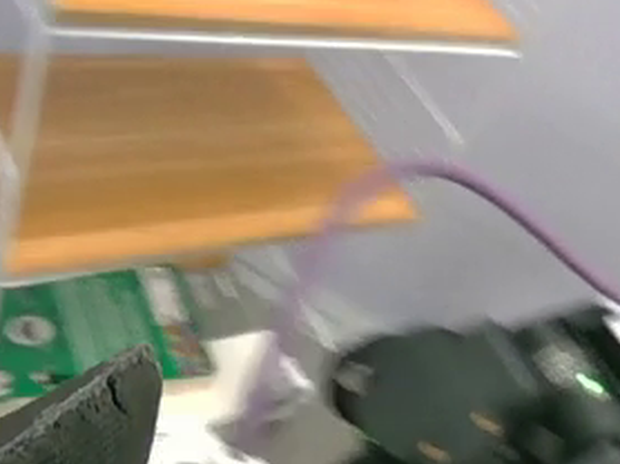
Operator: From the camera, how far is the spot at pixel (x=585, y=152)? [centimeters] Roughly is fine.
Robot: 76 cm
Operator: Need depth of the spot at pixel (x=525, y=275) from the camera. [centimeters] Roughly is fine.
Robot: 86 cm
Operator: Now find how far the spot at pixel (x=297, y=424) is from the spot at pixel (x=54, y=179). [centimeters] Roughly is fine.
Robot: 35 cm
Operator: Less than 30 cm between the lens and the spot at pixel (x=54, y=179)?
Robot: no
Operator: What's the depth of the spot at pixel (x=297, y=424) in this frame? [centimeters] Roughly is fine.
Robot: 80 cm
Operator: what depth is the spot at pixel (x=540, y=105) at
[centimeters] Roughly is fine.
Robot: 75 cm
